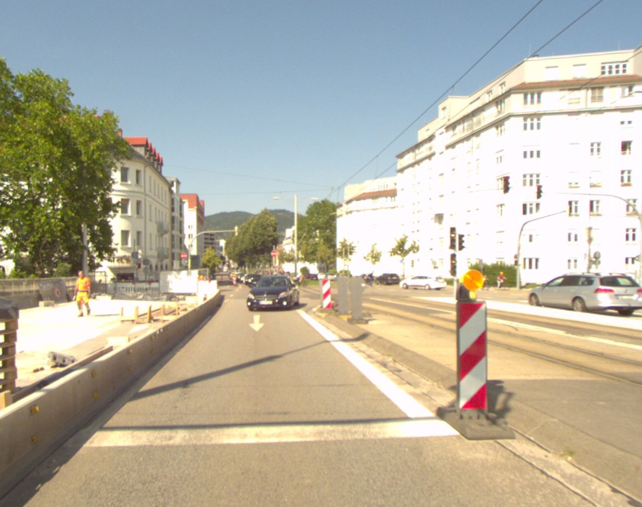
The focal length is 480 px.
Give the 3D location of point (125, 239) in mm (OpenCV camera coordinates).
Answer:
(-21644, -1504, 49350)

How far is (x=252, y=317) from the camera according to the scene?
17408 millimetres

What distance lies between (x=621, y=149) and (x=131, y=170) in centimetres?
4913

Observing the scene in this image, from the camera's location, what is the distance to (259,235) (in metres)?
62.8

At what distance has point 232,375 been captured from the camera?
7619mm

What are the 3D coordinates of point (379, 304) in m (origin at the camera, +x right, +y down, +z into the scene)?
(2.36, 2.35, 21.75)

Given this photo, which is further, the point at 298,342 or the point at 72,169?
the point at 72,169

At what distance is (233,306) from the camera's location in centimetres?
2281

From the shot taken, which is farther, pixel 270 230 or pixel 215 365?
pixel 270 230

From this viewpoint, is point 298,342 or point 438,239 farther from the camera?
point 438,239

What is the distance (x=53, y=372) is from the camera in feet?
25.4

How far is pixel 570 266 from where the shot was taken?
51593 millimetres

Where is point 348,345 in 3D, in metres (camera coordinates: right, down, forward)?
(0.49, 2.03, 10.54)

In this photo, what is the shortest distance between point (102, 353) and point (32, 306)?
16699 mm

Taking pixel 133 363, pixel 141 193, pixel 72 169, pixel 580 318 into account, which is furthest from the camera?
pixel 141 193

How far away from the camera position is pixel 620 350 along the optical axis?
9483 millimetres

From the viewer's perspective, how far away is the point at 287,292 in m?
19.5

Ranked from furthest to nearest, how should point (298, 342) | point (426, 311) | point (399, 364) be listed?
point (426, 311), point (298, 342), point (399, 364)

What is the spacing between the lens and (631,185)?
167 feet

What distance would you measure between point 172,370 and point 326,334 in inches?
198

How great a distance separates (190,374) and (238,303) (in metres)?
17.4

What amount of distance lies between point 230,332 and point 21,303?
14.8 m

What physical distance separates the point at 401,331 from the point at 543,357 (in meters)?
3.63
